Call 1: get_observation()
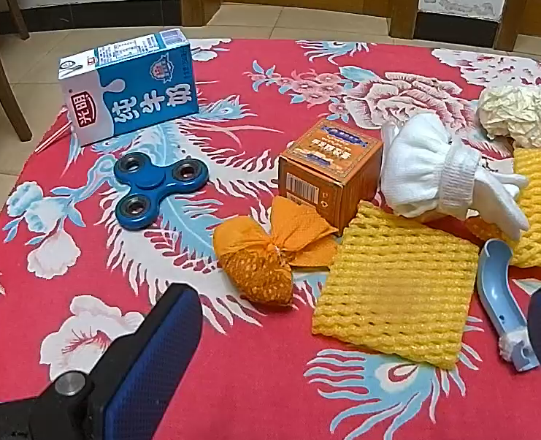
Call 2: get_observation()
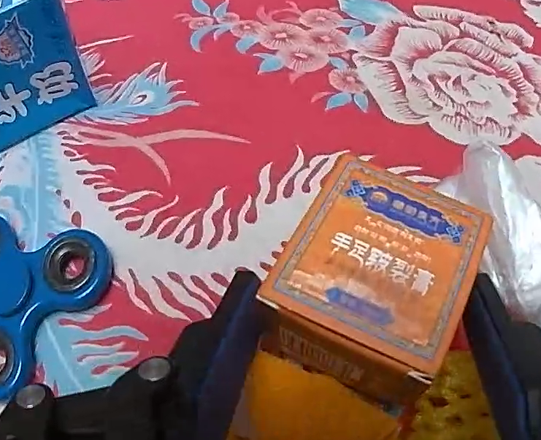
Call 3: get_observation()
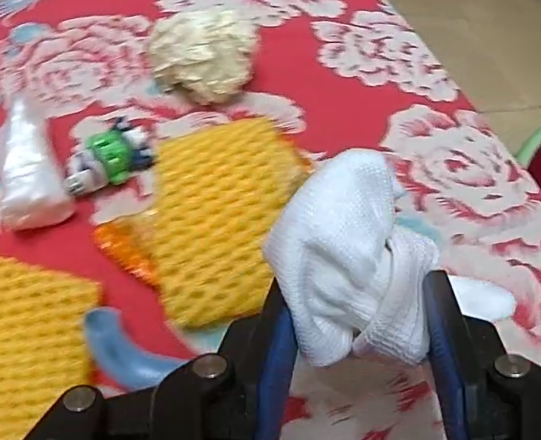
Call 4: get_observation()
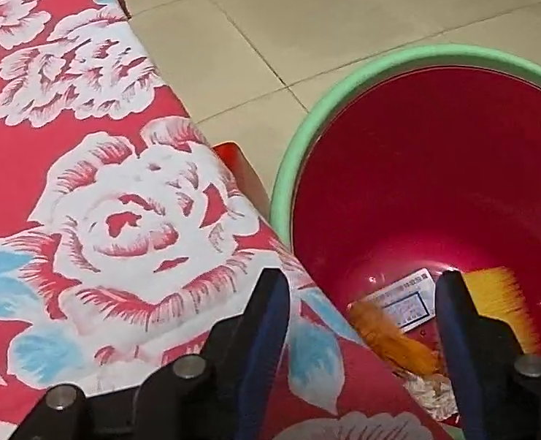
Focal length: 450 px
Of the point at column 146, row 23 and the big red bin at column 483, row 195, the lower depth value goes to the big red bin at column 483, row 195.
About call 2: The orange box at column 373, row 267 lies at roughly 101 millimeters from the camera.
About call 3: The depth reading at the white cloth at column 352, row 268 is 108 millimeters.
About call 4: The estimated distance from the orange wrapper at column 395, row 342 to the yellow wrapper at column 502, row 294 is 112 millimeters.
